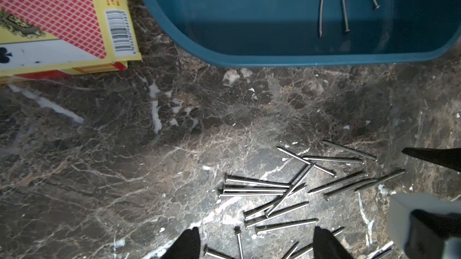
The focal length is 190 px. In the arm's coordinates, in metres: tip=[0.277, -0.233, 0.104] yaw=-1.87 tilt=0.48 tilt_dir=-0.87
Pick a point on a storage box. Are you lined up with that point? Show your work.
Storage box: at (255, 30)
Where the gripper would land: (234, 183)
Error right in the picture ≈ 0.021 m
Error up in the picture ≈ 0.132 m
Picture right, in the arm's axes = (cos(yaw), sin(yaw)) = (cos(-1.87), sin(-1.87)) = (-0.295, -0.956)
Picture up, in the arm's axes = (-sin(yaw), cos(yaw)) = (0.956, -0.295)
Move = error right · picture right + error up · picture up = 0.021 · (-0.295, -0.956) + 0.132 · (0.956, -0.295) = (0.120, -0.059) m
Goal = tip + move = (0.277, -0.233) + (0.120, -0.059) = (0.397, -0.292) m
Distance to move = √(0.120² + (-0.059)²) = 0.134 m
Lined up (within 0.02 m)? 0.134 ≥ 0.02, so no
